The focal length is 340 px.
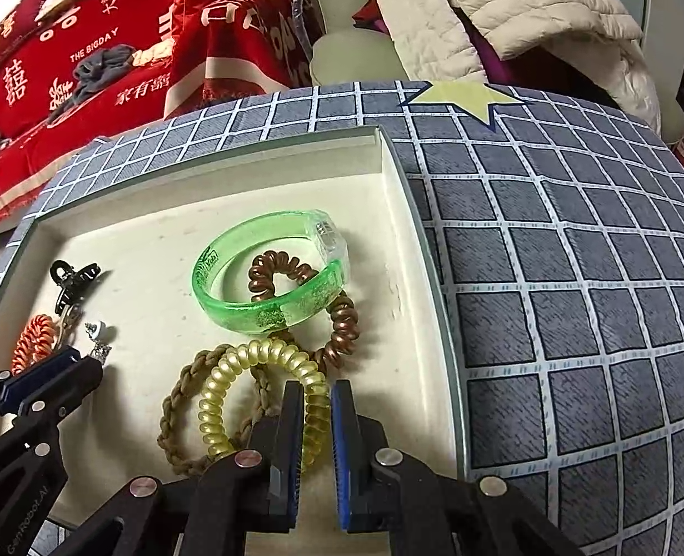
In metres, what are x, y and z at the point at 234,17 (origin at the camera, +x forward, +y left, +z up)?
(0.583, 0.224, 0.601)

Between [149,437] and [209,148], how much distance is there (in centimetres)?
23.4

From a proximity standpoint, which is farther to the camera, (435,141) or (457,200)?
(435,141)

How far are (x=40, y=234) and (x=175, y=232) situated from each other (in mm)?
150

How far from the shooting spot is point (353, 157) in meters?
0.203

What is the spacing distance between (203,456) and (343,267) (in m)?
0.100

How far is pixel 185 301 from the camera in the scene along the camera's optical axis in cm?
16.9

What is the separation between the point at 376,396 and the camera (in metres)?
0.133

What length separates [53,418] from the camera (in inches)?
3.90

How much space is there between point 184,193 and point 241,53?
0.652 metres

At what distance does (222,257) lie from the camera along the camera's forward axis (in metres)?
0.168

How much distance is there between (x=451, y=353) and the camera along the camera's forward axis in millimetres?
111

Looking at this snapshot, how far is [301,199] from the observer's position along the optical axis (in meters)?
0.205

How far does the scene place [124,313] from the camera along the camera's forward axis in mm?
169

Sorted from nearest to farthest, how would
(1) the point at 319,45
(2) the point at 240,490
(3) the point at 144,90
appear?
(2) the point at 240,490, (1) the point at 319,45, (3) the point at 144,90

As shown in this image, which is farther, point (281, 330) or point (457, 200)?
point (457, 200)

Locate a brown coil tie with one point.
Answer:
(345,323)

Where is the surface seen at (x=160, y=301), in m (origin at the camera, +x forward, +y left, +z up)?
(0.171, 0.101, -0.012)
